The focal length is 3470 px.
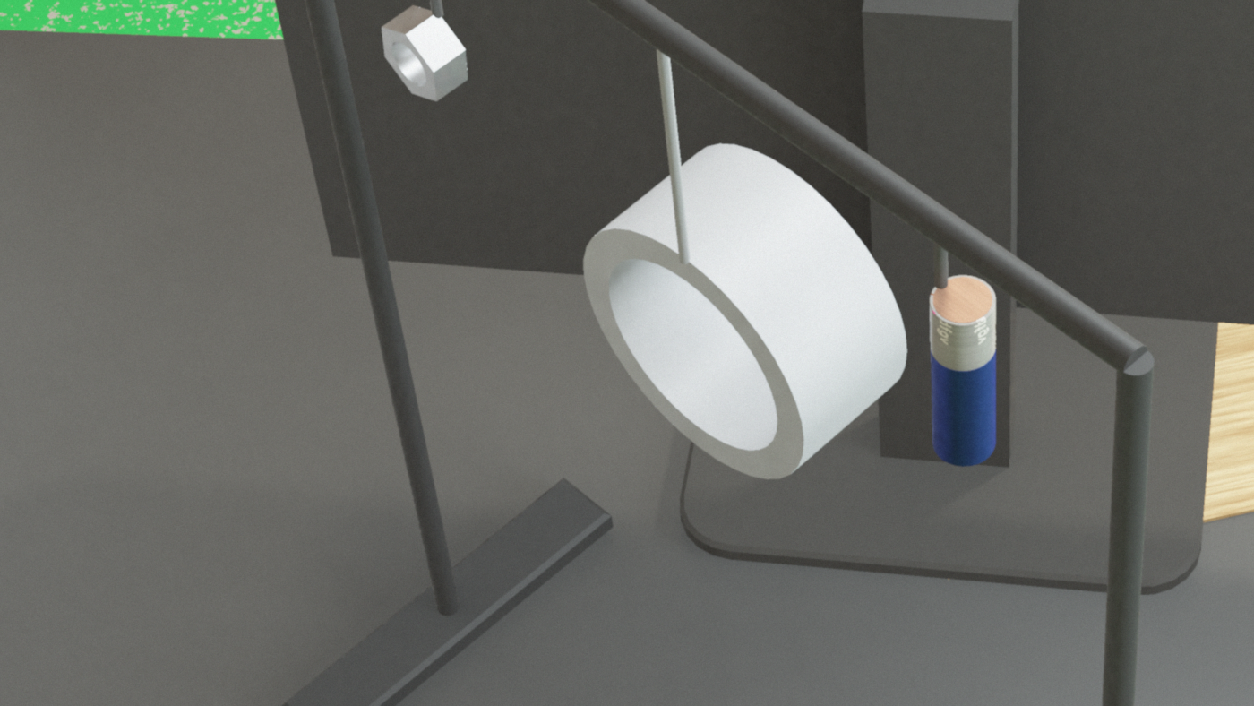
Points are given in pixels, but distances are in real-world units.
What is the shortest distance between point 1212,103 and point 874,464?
0.803ft

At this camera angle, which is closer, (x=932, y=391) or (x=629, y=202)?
(x=932, y=391)

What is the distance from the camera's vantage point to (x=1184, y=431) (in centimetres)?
147.6

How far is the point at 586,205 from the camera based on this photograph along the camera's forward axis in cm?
142.5

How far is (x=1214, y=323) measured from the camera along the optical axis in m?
1.512

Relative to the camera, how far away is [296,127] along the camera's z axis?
164.7 centimetres

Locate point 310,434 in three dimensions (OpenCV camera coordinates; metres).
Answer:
(-0.140, 0.036, 1.529)

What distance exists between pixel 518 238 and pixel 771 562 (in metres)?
0.173

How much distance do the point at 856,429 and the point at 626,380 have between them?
110mm

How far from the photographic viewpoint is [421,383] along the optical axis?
154.2 cm

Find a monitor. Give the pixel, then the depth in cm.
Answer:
(959, 113), 130.6 cm

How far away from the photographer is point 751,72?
1346 millimetres

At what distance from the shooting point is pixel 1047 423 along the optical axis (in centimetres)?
148.5

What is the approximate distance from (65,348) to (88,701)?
0.194 m

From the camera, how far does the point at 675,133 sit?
3.388 feet

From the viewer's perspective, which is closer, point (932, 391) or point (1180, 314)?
point (932, 391)

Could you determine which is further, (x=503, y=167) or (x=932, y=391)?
(x=503, y=167)

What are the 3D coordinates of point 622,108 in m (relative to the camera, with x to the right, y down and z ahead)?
(-0.002, -0.097, 1.375)
